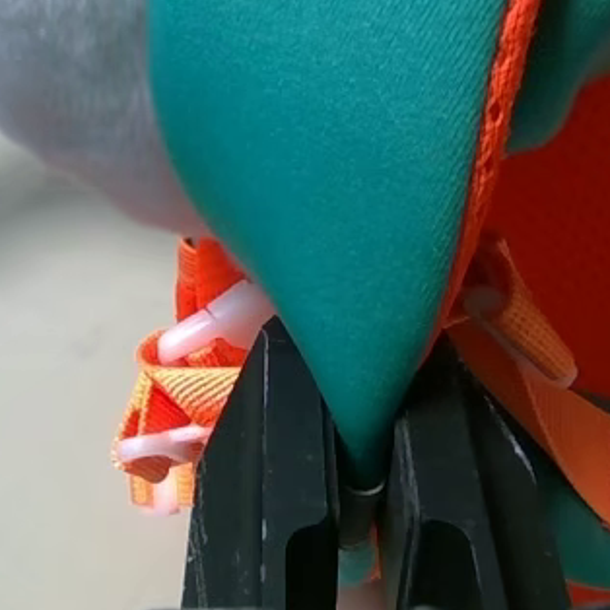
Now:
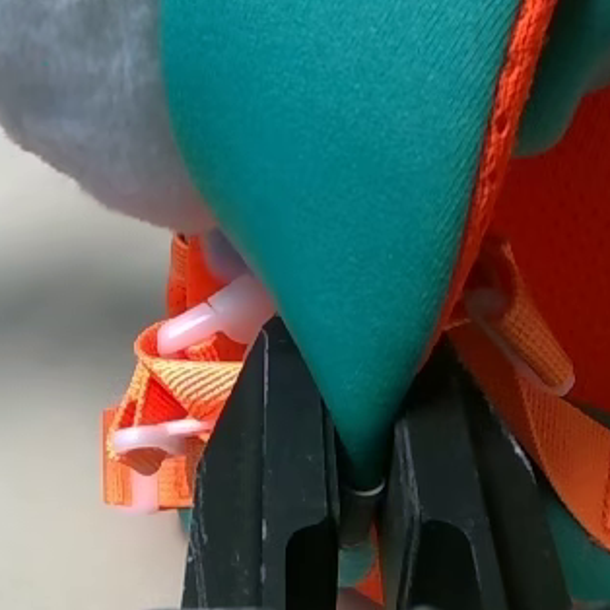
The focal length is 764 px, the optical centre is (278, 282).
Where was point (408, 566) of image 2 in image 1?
on the gripper
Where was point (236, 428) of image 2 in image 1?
on the gripper
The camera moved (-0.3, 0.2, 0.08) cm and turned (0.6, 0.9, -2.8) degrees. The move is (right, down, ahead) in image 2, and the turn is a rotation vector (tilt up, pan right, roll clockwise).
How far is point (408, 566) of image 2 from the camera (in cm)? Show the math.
In image 1: it moves with the camera, so can't triangulate
Estimated depth ≈ 8.1 cm
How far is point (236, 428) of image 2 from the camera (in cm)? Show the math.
In image 1: it moves with the camera, so can't triangulate
Estimated depth ≈ 8.9 cm
